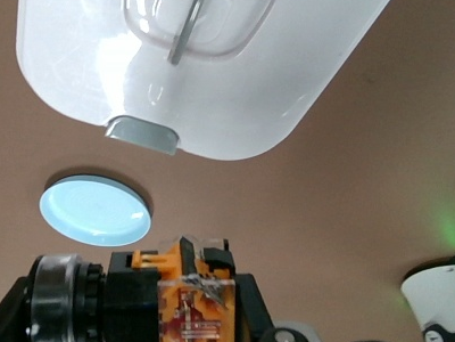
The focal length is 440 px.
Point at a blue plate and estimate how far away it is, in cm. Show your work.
Pixel: (97, 211)
Edge pixels: (41, 210), (148, 210)
Span in the image = 148 - 41 = 107 px
Real span ≈ 18.1 cm
Distance from the camera = focal length · real span / span in the image = 440 · 18.1 / 107 = 74.4 cm
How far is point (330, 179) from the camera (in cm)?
62.3
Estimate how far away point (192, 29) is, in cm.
30.9
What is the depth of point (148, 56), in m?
0.33
